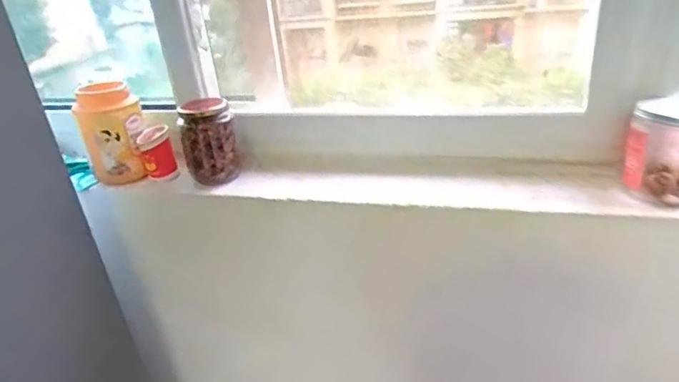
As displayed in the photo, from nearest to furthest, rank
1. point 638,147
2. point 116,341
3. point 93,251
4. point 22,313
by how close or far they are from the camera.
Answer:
point 638,147 → point 22,313 → point 93,251 → point 116,341

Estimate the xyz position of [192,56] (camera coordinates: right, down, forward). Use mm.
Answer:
(-243, -222, 810)

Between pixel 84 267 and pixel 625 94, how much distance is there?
33.23 inches

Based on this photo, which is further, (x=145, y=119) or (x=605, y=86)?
(x=145, y=119)

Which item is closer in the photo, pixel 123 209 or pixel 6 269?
pixel 6 269

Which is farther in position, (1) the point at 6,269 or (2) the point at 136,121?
(2) the point at 136,121

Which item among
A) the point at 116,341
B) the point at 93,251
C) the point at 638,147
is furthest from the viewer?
the point at 116,341

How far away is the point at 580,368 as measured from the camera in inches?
26.37

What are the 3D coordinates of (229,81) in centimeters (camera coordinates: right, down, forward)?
(-19.6, -19.6, 87.7)

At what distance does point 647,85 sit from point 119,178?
796 mm

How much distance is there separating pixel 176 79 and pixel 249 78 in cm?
13.0

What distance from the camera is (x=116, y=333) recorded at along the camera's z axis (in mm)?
911

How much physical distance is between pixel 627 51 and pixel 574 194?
19.9cm

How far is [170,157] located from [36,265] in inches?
10.27

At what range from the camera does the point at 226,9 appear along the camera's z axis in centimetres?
81.3

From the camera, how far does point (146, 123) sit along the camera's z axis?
847 millimetres

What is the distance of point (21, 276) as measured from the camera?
674mm

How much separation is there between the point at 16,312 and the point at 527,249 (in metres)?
0.72

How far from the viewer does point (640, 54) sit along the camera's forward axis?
61.5 centimetres

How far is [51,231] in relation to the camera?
68.0 cm

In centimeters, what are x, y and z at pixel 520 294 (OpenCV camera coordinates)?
(24.1, 13.8, 65.2)

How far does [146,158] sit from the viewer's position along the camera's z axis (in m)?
0.81

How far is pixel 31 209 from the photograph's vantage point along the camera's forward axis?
609mm
